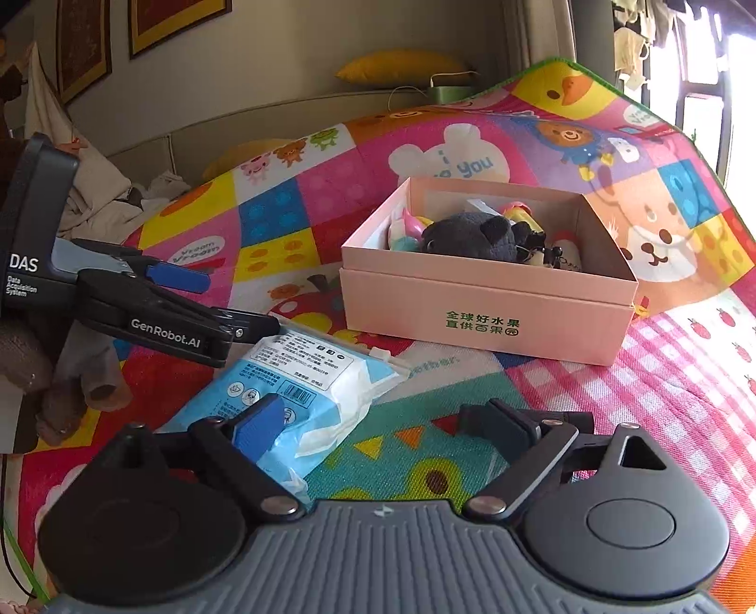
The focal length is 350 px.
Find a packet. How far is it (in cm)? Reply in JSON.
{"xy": [326, 380], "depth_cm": 16.8}
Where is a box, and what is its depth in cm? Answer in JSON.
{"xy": [510, 308], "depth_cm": 21.3}
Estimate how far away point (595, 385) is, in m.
0.200
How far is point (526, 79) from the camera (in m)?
0.569
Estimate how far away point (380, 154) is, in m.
0.440
